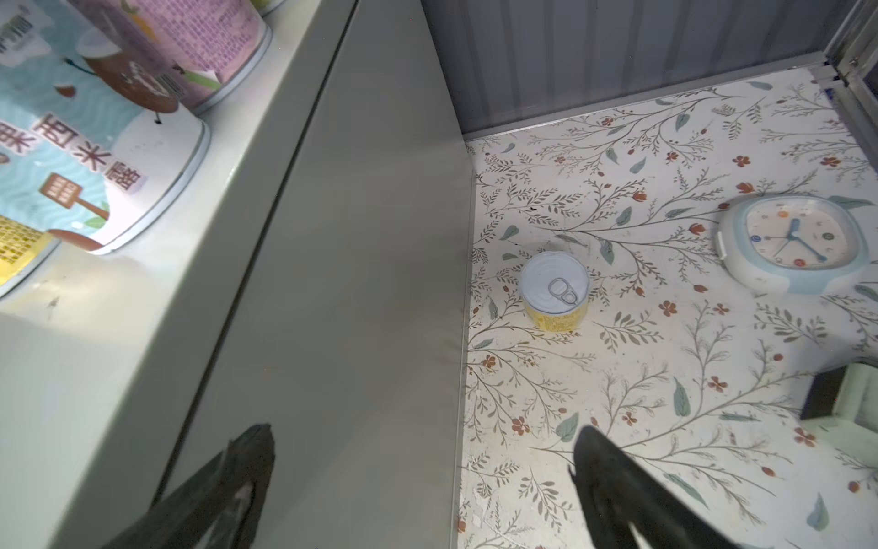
please estimate depth for the yellow can
34.2 centimetres
In which direction and by how much should the end effector translate sideways to align with the yellow can?
15.0 centimetres to the right
